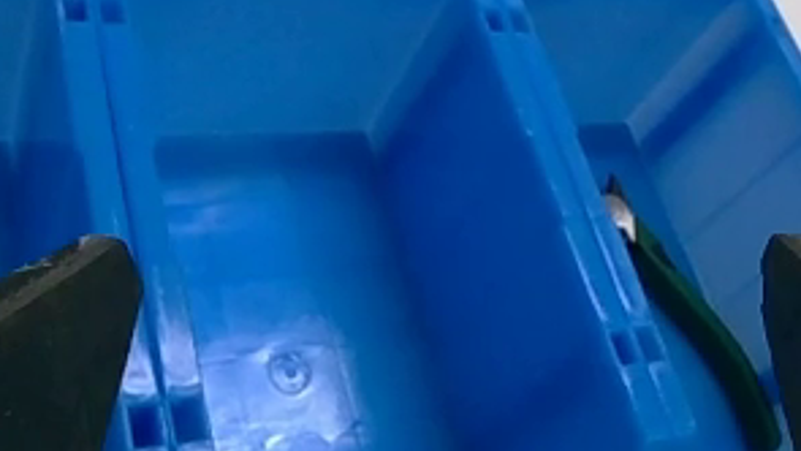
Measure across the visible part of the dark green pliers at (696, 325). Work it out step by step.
Real span: about 14.1 cm
Edges: (606, 188), (777, 446)
Span in pixels = sqrt((777 - 606)^2 + (446 - 188)^2) = 310 px
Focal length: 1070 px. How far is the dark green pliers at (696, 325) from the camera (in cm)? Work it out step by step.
Depth = focal length * real span / span in pixels = 1070 * 14.1 / 310 = 48.7 cm
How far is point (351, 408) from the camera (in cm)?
40.9
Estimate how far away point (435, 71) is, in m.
0.431
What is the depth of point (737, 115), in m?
0.497
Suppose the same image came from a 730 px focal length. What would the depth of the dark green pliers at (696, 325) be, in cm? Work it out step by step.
Depth = focal length * real span / span in pixels = 730 * 14.1 / 310 = 33.2 cm
